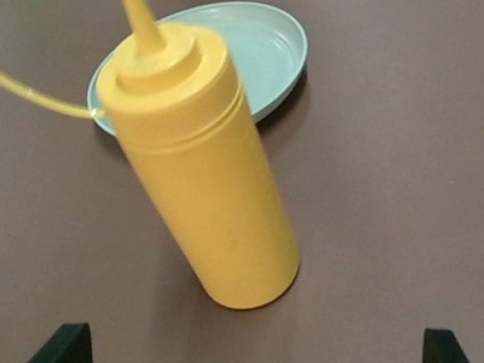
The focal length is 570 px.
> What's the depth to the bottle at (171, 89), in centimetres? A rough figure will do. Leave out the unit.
23
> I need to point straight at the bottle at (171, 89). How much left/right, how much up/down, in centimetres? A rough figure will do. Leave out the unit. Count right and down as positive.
-4, -7
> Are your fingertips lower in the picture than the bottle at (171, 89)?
yes
